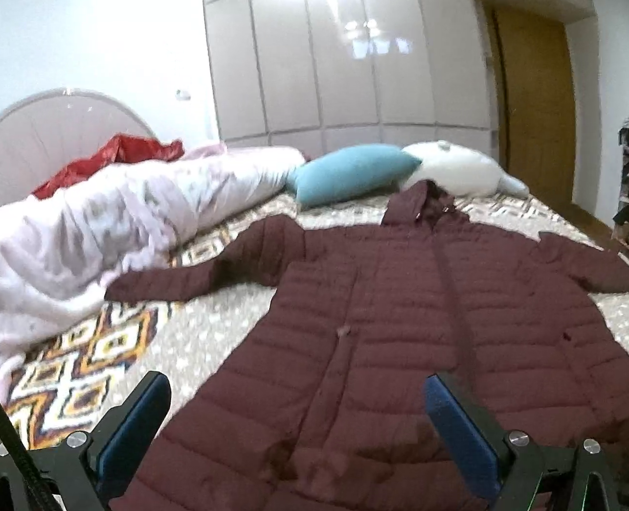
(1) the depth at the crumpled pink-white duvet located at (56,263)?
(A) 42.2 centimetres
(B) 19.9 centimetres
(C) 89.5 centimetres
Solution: A
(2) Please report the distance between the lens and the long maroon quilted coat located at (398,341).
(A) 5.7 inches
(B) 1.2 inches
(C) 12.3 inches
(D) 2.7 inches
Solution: C
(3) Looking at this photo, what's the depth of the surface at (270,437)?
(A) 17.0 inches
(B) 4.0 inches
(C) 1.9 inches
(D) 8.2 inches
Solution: D
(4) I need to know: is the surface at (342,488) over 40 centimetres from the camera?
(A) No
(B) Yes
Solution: A
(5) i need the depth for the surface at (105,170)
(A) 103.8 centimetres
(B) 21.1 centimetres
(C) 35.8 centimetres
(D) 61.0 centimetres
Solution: D
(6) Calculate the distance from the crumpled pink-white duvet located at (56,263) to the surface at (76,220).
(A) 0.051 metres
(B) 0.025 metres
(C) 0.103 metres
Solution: C
